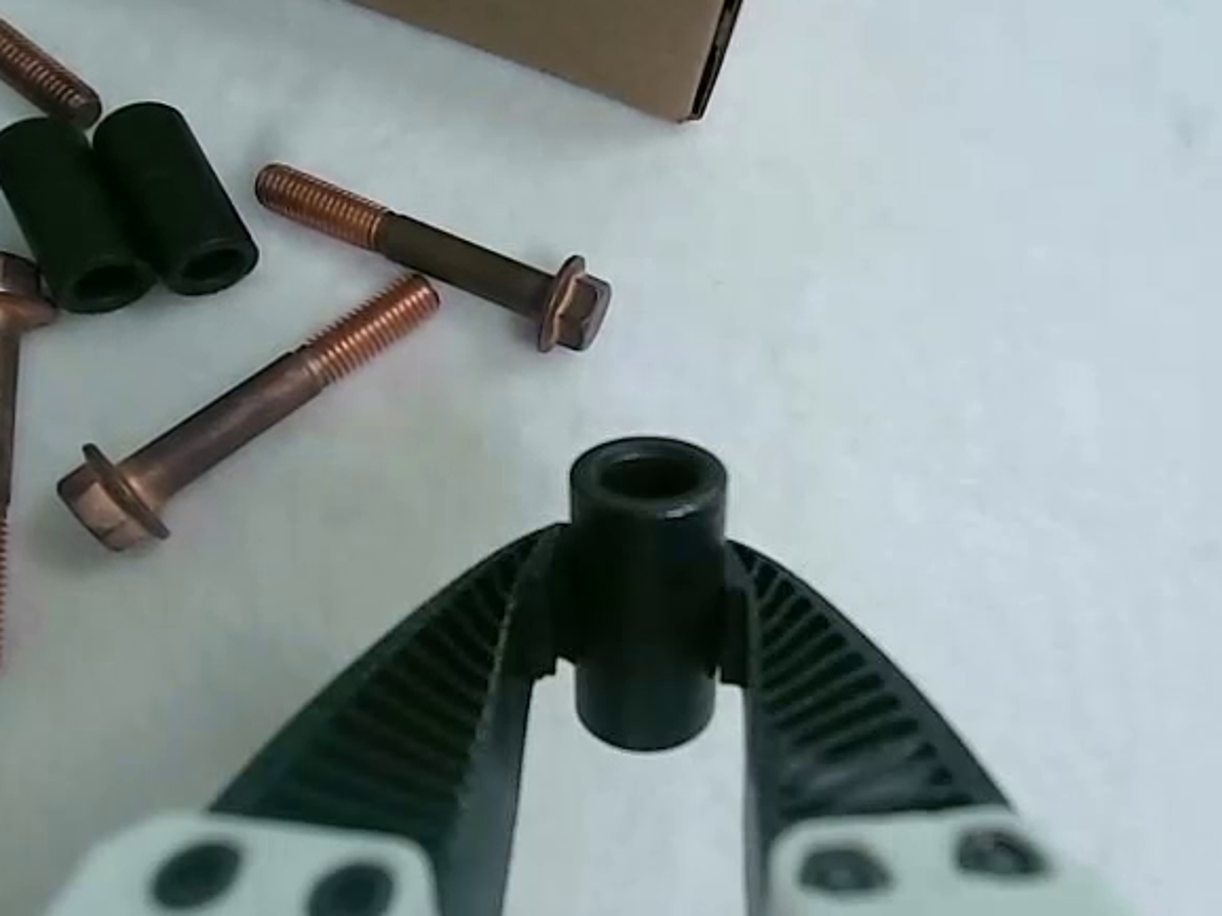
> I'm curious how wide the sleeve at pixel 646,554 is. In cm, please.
~2.2 cm
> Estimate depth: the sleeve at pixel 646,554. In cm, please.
~11.8 cm
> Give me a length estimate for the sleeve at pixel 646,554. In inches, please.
~1.7 in
